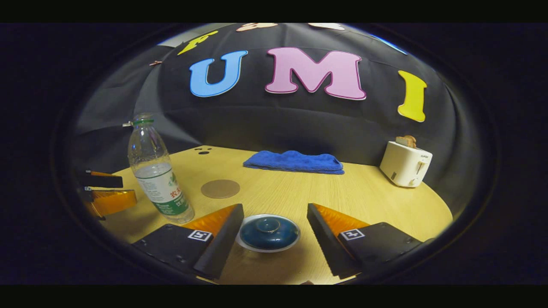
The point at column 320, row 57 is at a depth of 36.3 cm.
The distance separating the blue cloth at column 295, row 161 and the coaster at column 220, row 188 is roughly 28.0 cm.
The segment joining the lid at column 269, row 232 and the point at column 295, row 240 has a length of 3.6 cm.
